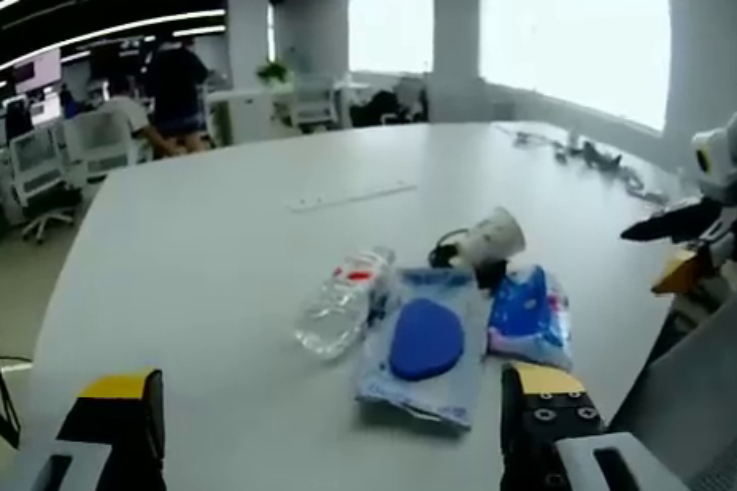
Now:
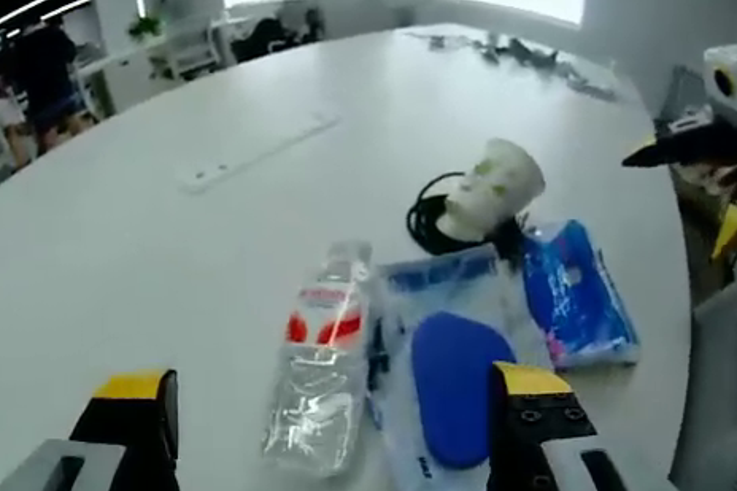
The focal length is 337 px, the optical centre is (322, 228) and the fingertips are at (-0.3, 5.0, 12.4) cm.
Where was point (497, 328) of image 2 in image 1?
[460, 315]
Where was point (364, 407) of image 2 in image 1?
[361, 333]
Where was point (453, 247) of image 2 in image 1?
[452, 272]
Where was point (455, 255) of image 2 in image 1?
[446, 270]
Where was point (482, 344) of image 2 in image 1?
[445, 320]
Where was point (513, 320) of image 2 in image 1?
[471, 313]
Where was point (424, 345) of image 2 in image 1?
[409, 312]
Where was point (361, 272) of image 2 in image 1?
[383, 261]
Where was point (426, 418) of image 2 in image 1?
[395, 348]
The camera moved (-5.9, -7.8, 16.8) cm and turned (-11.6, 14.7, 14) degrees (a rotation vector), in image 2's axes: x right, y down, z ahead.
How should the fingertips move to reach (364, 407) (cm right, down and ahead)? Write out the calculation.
In image 1: (361, 333)
Lens distortion: too large to triangulate
Depth by eye ≈ 19.3 cm
Right of the camera ≈ 2.7 cm
Down from the camera ≈ 11.4 cm
From the fingertips = (right, down, depth) - fingertips = (2.7, 11.4, 19.3) - (-0.3, 5.0, 12.4) = (3.0, 6.4, 6.9) cm
Between the fingers? no
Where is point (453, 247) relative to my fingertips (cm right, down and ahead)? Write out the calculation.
In image 1: (452, 272)
Lens distortion: small
With the camera's turn undone = (452, 272) rotated by (11.6, -14.7, -14) degrees = (359, 183)
Parallax in x = 359 - 453 = -94 px
Pixels from centre = 359 - 322 = 37 px
Depth = (focal length × move right - pixels from centre × move ahead) / parallax = (337 × (-5.9) - 37 × 16.8) / (-94) = (-1988.3 - 621.6) / (-94) = -2609.9 / (-94) = 27.8 cm
Right of the camera ≈ 11.4 cm
Down from the camera ≈ 1.6 cm
From the fingertips = (right, down, depth) - fingertips = (11.4, 1.6, 27.8) - (-0.3, 5.0, 12.4) = (11.7, -3.4, 15.4) cm
Between the fingers? no
